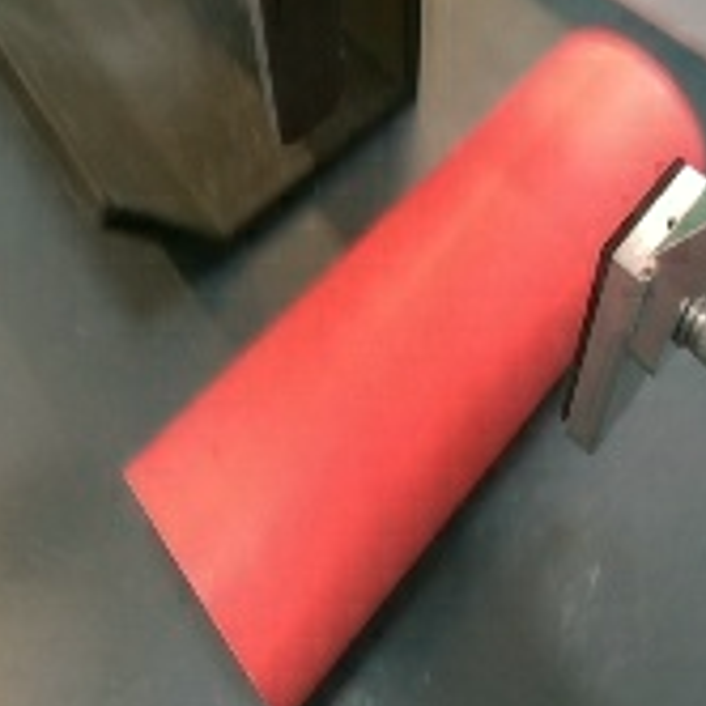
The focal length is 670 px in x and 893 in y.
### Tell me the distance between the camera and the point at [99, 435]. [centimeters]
17.8

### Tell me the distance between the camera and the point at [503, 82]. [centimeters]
22.3

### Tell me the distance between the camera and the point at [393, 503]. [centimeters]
13.4

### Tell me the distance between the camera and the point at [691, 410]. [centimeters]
17.0

